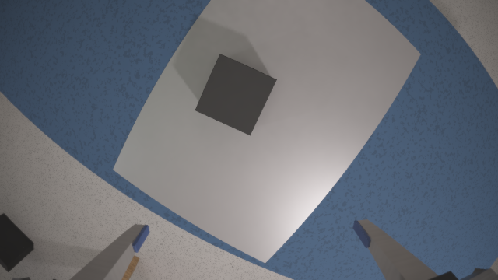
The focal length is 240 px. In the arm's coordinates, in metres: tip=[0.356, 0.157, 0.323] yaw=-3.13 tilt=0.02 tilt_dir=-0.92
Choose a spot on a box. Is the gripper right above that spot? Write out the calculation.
Box: pixel (235, 94)
Going straight down, the gripper lands at: (251, 131)
Error right in the image ~ -0.017 m
Error up in the image ~ 0.054 m
Image right, in the arm's axes = (cos(yaw), sin(yaw)) = (cos(-3.13), sin(-3.13)) = (-1.000, -0.012)
Image up, in the arm's axes = (-sin(yaw), cos(yaw)) = (0.012, -1.000)
Move = error right * image right + error up * image up = -0.017 * (-1.000, -0.012) + 0.054 * (0.012, -1.000) = (0.018, -0.054) m
Goal = tip + move = (0.356, 0.157) + (0.018, -0.054) = (0.374, 0.103) m
Distance to move = sqrt(0.018**2 + (-0.054)**2) = 0.057 m
Lined up (within 0.02 m)? 0.057 >= 0.02, so no
